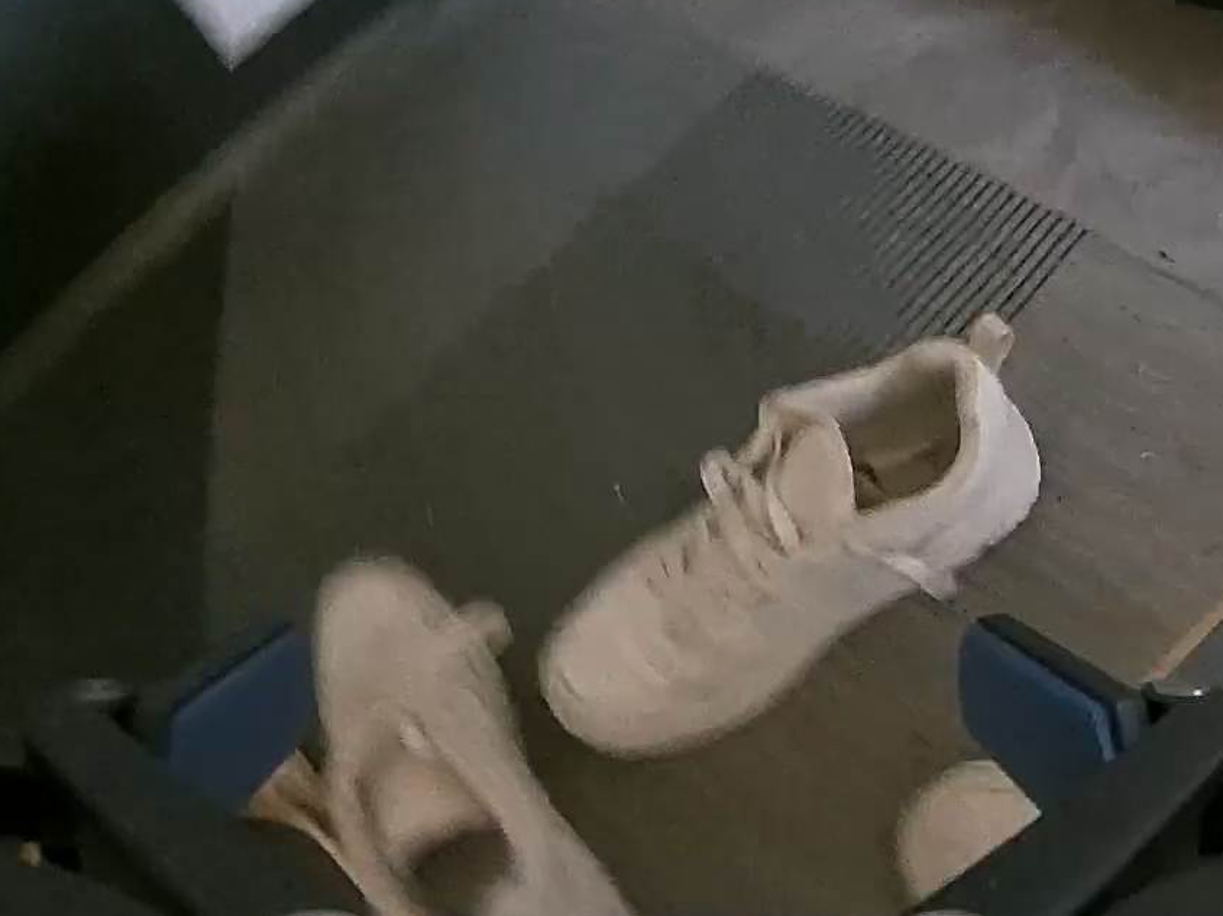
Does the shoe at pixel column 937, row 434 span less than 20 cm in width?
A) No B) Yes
B
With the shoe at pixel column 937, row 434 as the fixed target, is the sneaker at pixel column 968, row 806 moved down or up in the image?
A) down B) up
B
